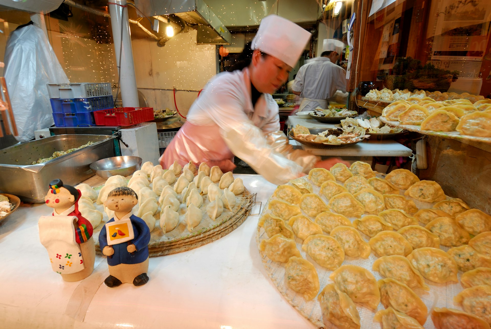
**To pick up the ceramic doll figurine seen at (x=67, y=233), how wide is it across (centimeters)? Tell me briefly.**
The physical width of the ceramic doll figurine seen at (x=67, y=233) comes out to 13 cm.

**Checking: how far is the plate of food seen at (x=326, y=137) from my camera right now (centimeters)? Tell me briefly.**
The z-distance from the camera to the plate of food seen at (x=326, y=137) is 139 cm.

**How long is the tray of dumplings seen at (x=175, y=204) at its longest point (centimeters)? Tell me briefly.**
Measured along its longest side, the tray of dumplings seen at (x=175, y=204) is about 55 cm.

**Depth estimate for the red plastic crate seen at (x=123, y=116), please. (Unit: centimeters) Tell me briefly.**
The red plastic crate seen at (x=123, y=116) lies at roughly 169 cm from the camera.

